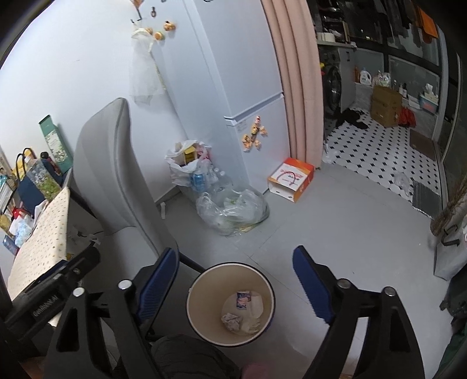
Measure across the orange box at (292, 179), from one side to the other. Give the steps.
Physical size ≈ 22.0 cm
Edges: (277, 168), (305, 188)
Apparent size = √((305 - 277)² + (188 - 168)²) = 34 px
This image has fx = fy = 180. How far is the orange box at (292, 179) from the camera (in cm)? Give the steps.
Depth = focal length · physical size / apparent size = 180 · 22.0 / 34 = 116.5 cm
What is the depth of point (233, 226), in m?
0.989
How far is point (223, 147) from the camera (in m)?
0.958
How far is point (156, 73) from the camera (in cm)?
81.0
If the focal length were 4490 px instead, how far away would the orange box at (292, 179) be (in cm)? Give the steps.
Depth = focal length · physical size / apparent size = 4490 · 22.0 / 34 = 2905.3 cm
